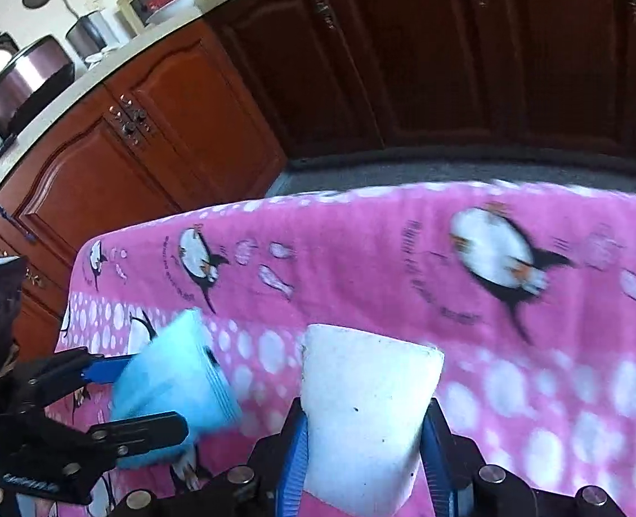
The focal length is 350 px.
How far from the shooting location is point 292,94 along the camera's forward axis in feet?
3.55

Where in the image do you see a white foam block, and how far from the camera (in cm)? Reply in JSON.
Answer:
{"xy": [367, 418], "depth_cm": 9.2}

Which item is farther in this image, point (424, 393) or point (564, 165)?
point (564, 165)

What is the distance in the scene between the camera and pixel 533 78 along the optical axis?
0.71 m

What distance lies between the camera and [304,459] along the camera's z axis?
0.09 metres

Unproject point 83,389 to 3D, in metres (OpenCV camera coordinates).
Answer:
(-0.249, 0.119, 0.282)

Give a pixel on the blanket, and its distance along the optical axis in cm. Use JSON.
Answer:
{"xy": [581, 344], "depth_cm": 11.6}

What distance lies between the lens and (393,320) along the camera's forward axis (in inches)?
6.60

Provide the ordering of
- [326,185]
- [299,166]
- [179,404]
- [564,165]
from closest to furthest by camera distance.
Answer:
1. [179,404]
2. [564,165]
3. [326,185]
4. [299,166]

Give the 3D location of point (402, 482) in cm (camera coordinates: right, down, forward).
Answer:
(2.4, 6.7, 8.6)

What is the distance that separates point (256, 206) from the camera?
222mm

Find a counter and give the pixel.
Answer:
(89,79)

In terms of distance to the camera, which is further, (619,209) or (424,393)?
(619,209)

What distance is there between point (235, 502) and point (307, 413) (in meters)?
0.04

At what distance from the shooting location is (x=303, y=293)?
195 millimetres

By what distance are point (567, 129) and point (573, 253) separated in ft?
3.17

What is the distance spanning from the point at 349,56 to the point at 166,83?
52.1 centimetres

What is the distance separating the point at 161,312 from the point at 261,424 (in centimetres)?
14.3

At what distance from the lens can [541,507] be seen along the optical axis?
0.05 m

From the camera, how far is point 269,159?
124.3 centimetres
